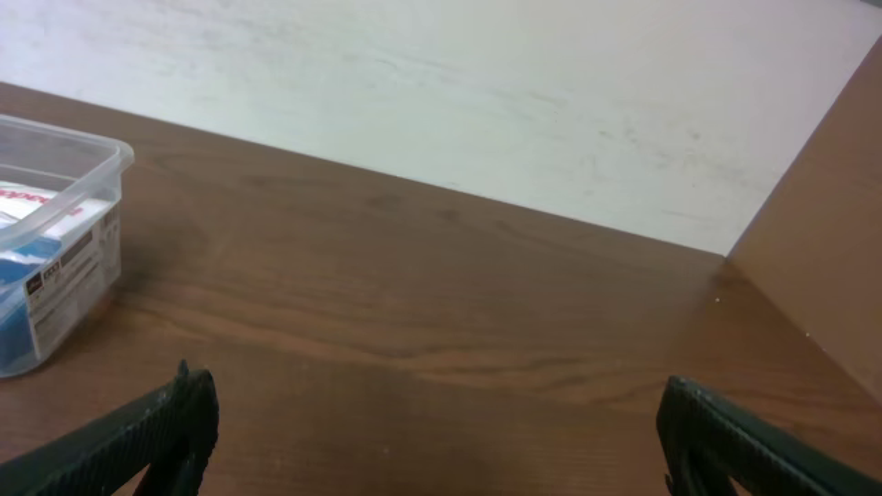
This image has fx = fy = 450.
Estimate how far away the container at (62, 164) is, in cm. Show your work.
True span ≈ 13.7 cm
Edge pixels: (66, 130), (66, 336)
Span in the image = 336 − 130 = 206 px
Depth = focal length × true span ÷ span in the image = 450 × 13.7 ÷ 206 = 29.9 cm
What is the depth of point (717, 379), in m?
0.41
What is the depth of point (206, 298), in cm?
34.5
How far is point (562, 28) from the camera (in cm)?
53.3
